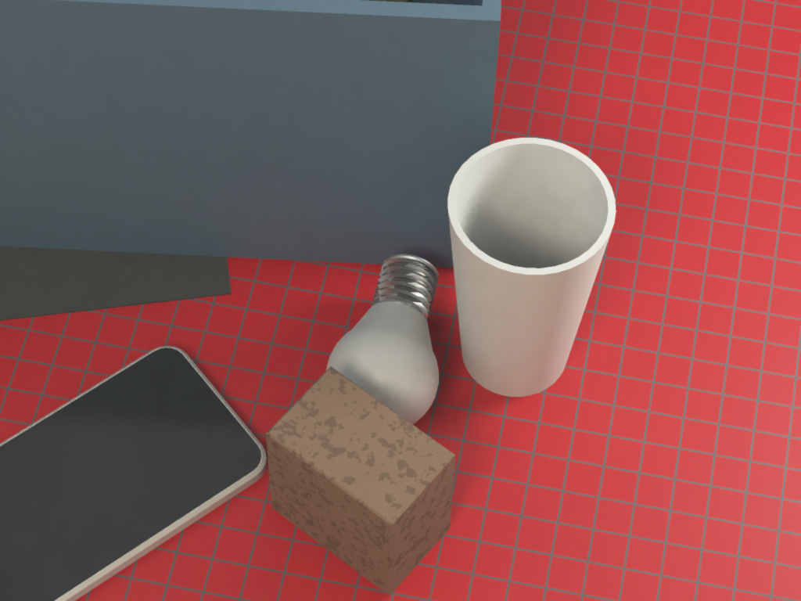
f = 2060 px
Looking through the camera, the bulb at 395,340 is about 0.852 meters away.
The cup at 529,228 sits 0.869 meters from the camera.
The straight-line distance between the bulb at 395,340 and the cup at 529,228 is 0.075 meters.
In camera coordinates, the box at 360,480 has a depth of 0.795 meters.
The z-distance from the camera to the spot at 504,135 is 0.968 meters.
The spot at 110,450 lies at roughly 0.865 meters from the camera.
